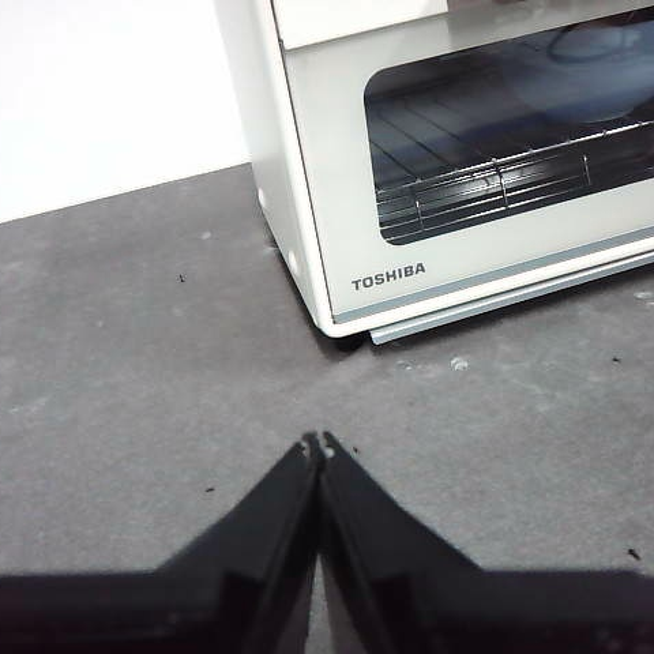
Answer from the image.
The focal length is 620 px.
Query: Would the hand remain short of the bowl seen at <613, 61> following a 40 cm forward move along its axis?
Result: no
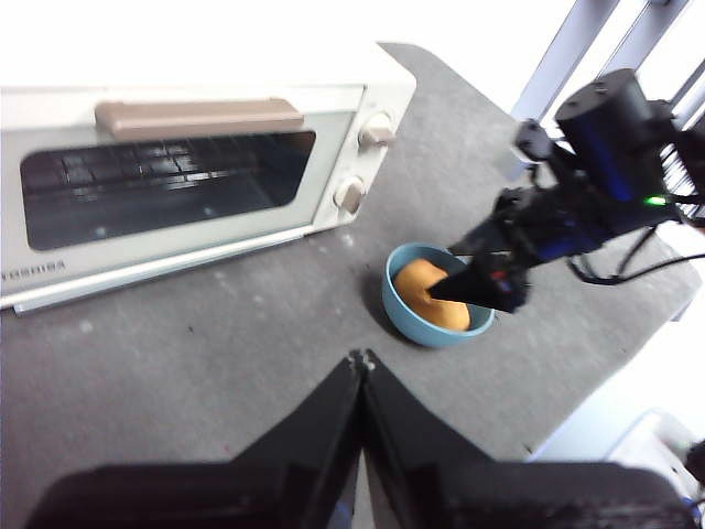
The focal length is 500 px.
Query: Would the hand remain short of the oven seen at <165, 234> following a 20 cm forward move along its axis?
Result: yes
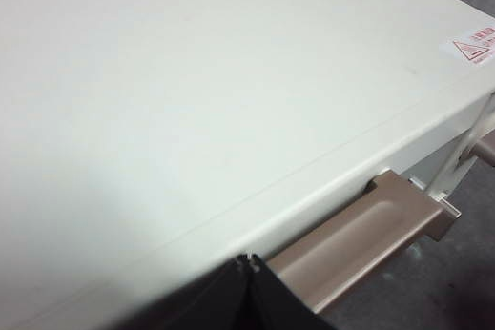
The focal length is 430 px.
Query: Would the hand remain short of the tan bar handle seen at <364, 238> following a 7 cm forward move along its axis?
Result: no
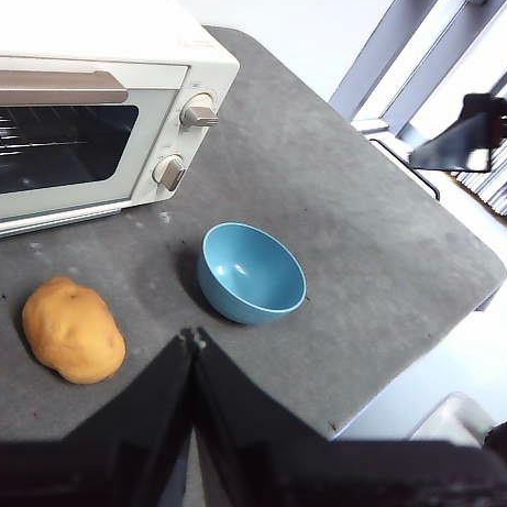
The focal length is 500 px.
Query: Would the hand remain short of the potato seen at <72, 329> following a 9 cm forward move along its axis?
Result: yes
